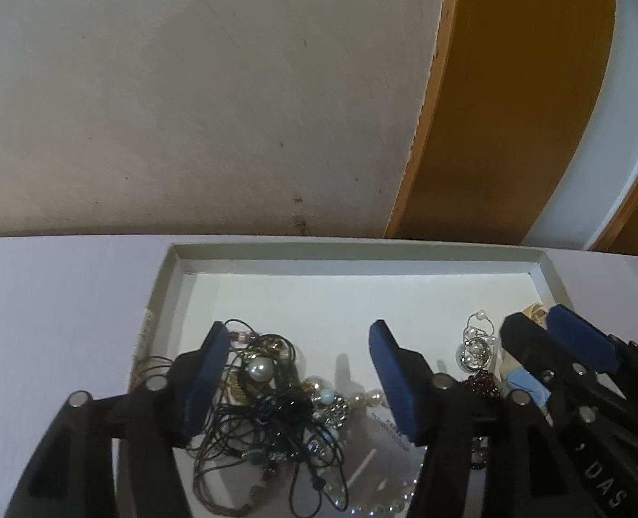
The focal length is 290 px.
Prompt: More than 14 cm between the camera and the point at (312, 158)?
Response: Yes.

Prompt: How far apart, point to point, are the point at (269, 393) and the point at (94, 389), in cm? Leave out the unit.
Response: 11.8

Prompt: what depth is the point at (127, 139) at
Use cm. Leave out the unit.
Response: 16.6

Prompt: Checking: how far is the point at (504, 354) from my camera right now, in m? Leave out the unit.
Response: 0.144

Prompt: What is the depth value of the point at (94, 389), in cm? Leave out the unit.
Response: 12.3

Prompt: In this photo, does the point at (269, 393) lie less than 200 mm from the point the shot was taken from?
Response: Yes.

